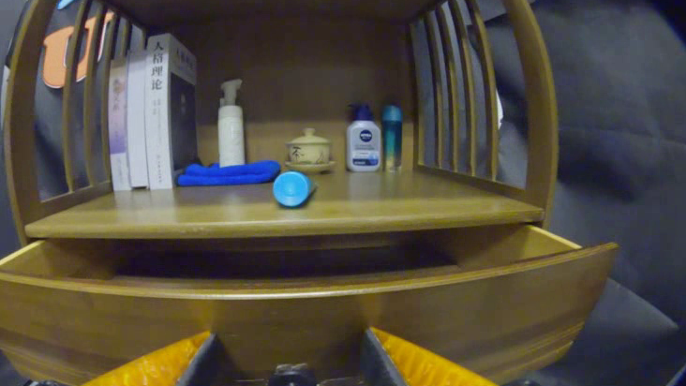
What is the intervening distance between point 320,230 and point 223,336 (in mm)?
119

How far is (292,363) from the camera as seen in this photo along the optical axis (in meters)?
0.13

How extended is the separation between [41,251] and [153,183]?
0.690 feet

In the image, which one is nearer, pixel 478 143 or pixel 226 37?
pixel 478 143

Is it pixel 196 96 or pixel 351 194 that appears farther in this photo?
pixel 196 96

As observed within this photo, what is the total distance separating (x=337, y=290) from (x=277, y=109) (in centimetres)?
47.9

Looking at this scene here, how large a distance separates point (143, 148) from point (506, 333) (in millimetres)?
466

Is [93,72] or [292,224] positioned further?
[93,72]

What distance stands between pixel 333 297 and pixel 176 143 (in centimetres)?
38.5

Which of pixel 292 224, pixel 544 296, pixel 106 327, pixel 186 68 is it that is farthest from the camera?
pixel 186 68

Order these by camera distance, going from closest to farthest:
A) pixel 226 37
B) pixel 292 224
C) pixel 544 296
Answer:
pixel 544 296 → pixel 292 224 → pixel 226 37

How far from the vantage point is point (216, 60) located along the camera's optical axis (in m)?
0.49

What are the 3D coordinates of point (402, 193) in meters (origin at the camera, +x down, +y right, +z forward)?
(0.000, 0.068, 0.341)

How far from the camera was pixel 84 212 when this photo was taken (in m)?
0.23

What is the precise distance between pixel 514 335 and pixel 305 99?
524mm

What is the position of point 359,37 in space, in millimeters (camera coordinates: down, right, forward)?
(-360, 47, 534)

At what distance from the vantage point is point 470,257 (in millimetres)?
358

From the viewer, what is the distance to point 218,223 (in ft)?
0.69

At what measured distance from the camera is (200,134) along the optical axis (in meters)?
0.51

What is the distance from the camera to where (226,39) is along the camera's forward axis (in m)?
0.48

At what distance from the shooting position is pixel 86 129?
28.6cm

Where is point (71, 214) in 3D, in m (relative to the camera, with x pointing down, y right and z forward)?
(0.018, -0.279, 0.219)

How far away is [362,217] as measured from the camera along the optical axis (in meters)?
0.23
